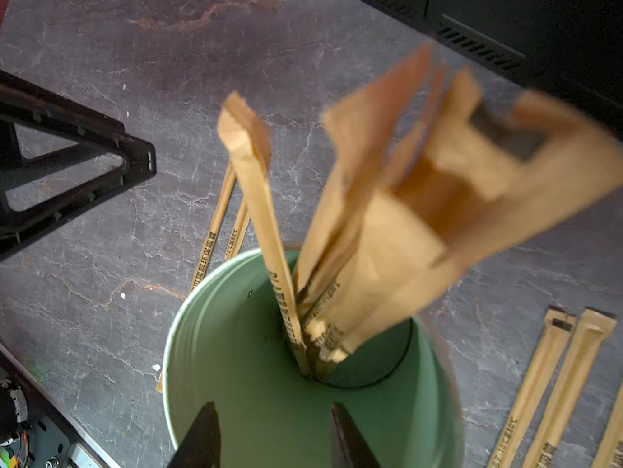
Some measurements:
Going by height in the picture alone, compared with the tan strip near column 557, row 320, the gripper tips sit lower.
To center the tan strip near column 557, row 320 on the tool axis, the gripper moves 18.7 centimeters right and 4.2 centimeters down.
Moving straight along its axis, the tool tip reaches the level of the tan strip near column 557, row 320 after 10.1 centimeters.
